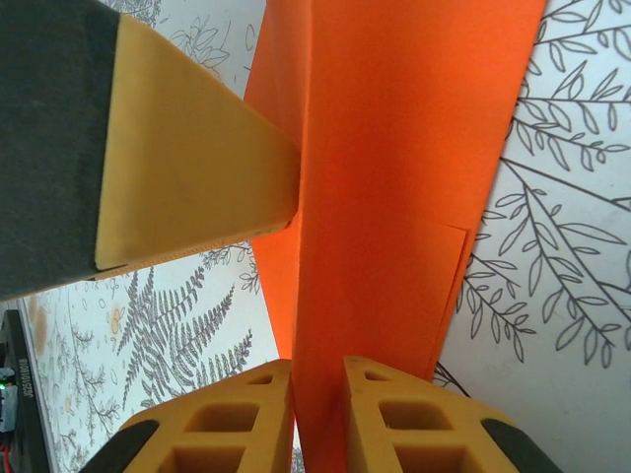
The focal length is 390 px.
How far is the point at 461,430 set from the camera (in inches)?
2.41

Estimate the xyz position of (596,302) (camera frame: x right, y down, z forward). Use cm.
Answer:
(4.9, 1.2, 6.7)

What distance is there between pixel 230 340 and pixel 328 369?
5.7cm

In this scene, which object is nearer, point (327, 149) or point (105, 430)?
point (327, 149)

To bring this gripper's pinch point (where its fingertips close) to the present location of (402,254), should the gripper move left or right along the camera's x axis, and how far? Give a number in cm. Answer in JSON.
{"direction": "right", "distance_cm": 2.0}

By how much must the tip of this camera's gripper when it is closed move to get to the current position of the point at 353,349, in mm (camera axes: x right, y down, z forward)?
(9, -6, 3)

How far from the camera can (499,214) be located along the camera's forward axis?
0.262 feet

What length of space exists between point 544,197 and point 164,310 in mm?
157

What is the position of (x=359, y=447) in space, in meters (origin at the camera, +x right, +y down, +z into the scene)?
(0.007, 0.035, 0.063)

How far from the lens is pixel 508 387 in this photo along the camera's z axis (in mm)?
76

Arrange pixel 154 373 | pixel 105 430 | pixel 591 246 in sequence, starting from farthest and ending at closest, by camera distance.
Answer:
pixel 105 430 > pixel 154 373 > pixel 591 246

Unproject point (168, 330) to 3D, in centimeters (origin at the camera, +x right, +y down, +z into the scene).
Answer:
(-6.6, 4.2, 17.1)

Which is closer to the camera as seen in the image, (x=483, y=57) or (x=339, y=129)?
(x=483, y=57)

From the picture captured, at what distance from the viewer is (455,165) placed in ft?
0.280

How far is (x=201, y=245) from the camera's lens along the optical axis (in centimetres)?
6.3

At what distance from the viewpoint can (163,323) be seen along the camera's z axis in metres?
0.175

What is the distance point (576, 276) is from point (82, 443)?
276 millimetres

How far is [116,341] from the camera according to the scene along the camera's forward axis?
8.26 inches

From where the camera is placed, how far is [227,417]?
7.3 centimetres

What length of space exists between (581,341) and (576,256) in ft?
0.049

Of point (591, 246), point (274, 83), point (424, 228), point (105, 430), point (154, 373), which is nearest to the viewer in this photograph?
point (591, 246)

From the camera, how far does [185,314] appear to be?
16.2cm

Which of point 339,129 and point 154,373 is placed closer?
point 339,129

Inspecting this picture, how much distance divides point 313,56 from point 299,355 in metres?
0.079

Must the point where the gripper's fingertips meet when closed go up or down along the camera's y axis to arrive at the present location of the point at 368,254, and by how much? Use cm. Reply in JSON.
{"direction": "up", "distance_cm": 2.9}

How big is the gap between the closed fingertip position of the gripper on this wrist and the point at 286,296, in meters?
0.031

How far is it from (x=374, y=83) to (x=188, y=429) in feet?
0.284
